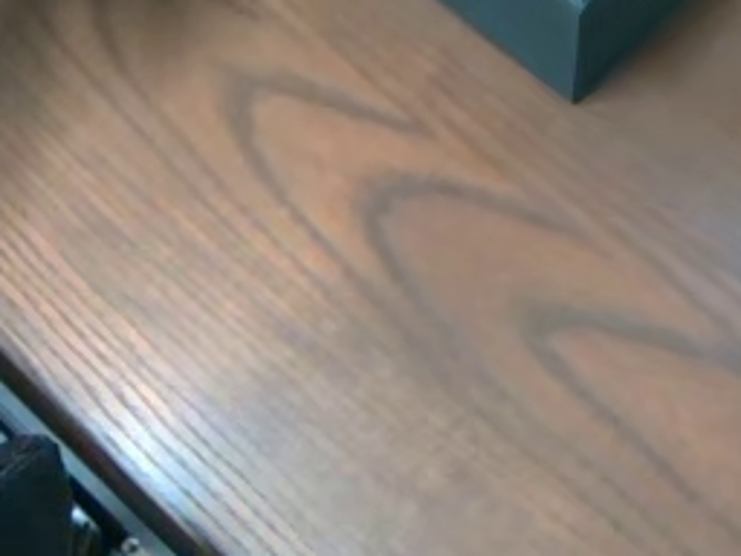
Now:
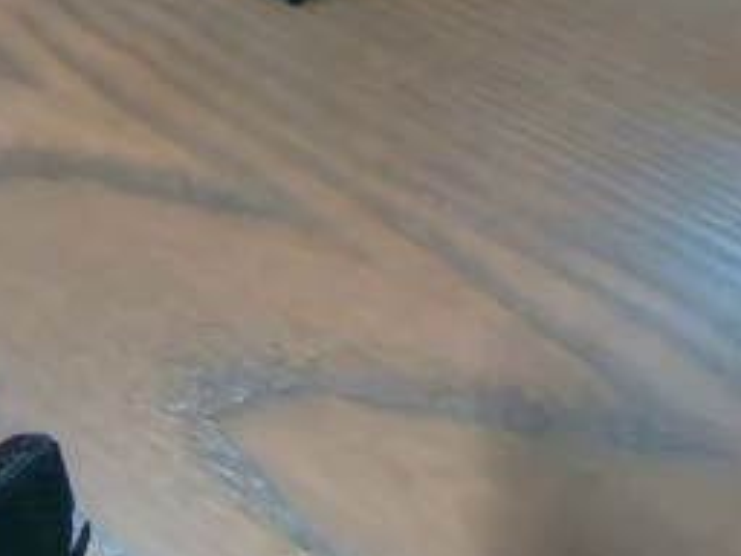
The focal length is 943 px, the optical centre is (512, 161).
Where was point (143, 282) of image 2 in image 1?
[499, 258]
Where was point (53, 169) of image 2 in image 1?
[450, 191]
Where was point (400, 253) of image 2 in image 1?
[629, 258]
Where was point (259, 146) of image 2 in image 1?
[556, 190]
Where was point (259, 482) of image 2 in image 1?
[558, 364]
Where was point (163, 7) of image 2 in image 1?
[501, 98]
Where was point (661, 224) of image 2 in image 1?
out of view
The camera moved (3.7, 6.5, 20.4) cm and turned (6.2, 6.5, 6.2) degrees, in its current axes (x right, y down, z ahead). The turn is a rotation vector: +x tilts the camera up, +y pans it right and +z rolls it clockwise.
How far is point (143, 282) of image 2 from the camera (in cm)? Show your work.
Match in image 1: (499, 258)
Lens distortion: small
Corrected for the turn = (499, 258) rotated by (-6.2, -6.5, -6.2) degrees = (407, 370)
Disparity in x = 407 - 143 = 264 px
Pixels from centre = 407 - 512 = -105 px
Depth = (focal length · move right - pixels from centre · move ahead) / disparity = (943 · 3.7 - (-105) · 20.4) / 264 = (3489.1 - (-2142)) / 264 = 5631.1 / 264 = 21.3 cm
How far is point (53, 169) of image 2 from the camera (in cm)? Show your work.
Match in image 1: (450, 191)
Lens distortion: small
Corrected for the turn = (450, 191) rotated by (-6.2, -6.5, -6.2) degrees = (350, 308)
Disparity in x = 350 - 53 = 297 px
Pixels from centre = 350 - 512 = -162 px
Depth = (focal length · move right - pixels from centre · move ahead) / disparity = (943 · 3.7 - (-162) · 20.4) / 297 = (3489.1 - (-3304.8)) / 297 = 6793.9 / 297 = 22.9 cm
